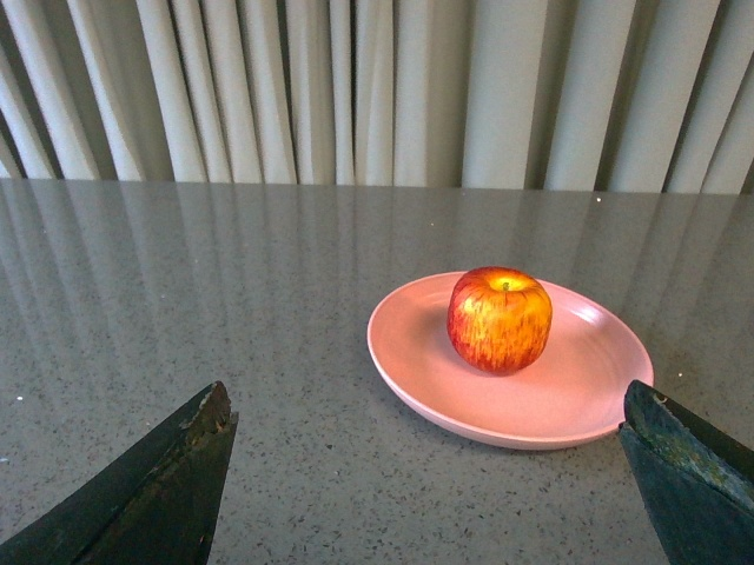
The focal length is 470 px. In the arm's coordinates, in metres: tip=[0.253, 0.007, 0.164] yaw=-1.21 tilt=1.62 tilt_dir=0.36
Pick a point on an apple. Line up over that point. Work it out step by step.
Apple: pixel (501, 319)
Going straight down, the gripper lands: below the picture
Offset right in the picture ≈ 0.074 m
Offset up in the picture ≈ 0.177 m
Picture right, in the arm's axes = (cos(yaw), sin(yaw)) = (cos(-1.21), sin(-1.21)) = (0.353, -0.936)
Picture up, in the arm's axes = (-sin(yaw), cos(yaw)) = (0.936, 0.353)
Move = offset right × picture right + offset up × picture up = 0.074 × (0.353, -0.936) + 0.177 × (0.936, 0.353) = (0.192, -0.007) m
Target = tip + move = (0.253, 0.007) + (0.192, -0.007) = (0.445, 0.000) m
Distance to move = √(0.192² + (-0.007)²) = 0.192 m
Lined up before moving (within 0.02 m)? 0.192 ≥ 0.02, so no
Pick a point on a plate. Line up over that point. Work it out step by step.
Plate: pixel (412, 366)
Going straight down, the gripper lands: below the picture
Offset right in the picture ≈ 0.023 m
Offset up in the picture ≈ 0.196 m
Picture right, in the arm's axes = (cos(yaw), sin(yaw)) = (cos(-1.21), sin(-1.21)) = (0.353, -0.936)
Picture up, in the arm's axes = (-sin(yaw), cos(yaw)) = (0.936, 0.353)
Move = offset right × picture right + offset up × picture up = 0.023 × (0.353, -0.936) + 0.196 × (0.936, 0.353) = (0.192, 0.048) m
Target = tip + move = (0.253, 0.007) + (0.192, 0.048) = (0.445, 0.055) m
Distance to move = √(0.192² + 0.048²) = 0.198 m
Lined up before moving (within 0.02 m)? 0.198 ≥ 0.02, so no
